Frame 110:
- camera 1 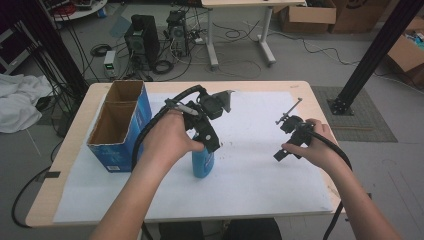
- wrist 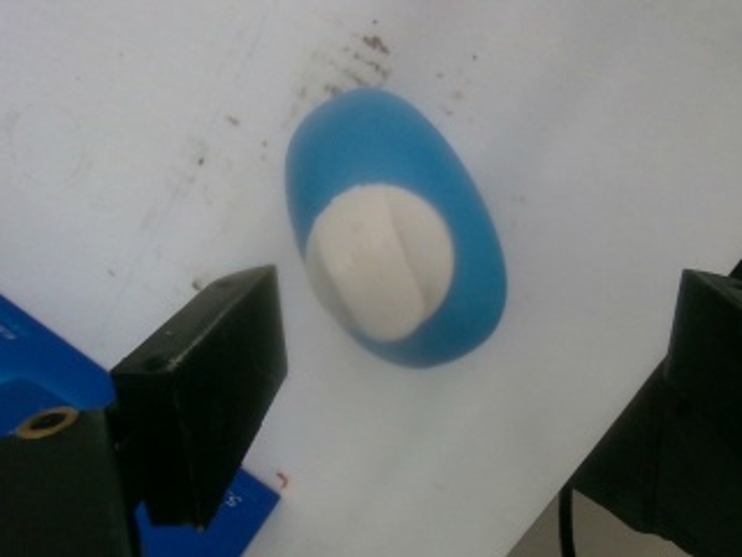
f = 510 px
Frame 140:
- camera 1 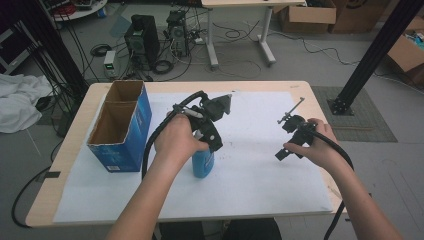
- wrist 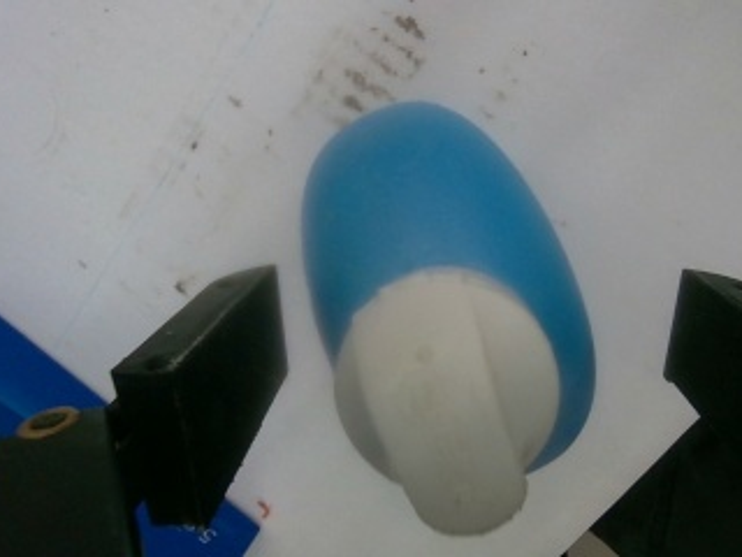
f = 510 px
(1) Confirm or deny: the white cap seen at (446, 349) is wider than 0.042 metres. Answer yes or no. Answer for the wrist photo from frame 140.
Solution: no
